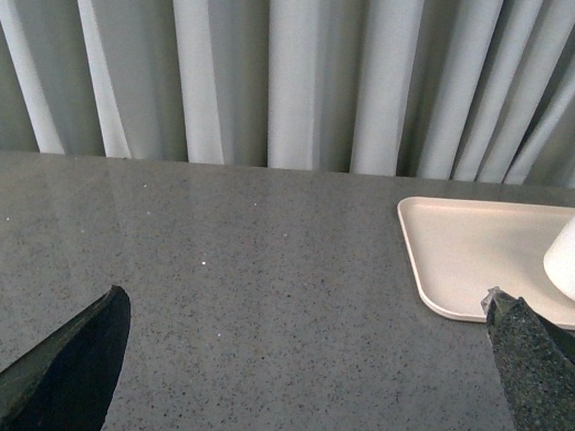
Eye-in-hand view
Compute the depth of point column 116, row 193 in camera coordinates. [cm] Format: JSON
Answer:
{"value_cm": 63.2}
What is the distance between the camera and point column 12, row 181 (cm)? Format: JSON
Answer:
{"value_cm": 65.3}
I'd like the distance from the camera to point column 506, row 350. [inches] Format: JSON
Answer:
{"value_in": 3.7}
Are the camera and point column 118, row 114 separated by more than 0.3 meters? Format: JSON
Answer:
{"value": true}
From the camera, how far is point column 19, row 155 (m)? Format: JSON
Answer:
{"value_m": 0.727}
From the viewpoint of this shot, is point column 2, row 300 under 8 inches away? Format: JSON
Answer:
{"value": false}
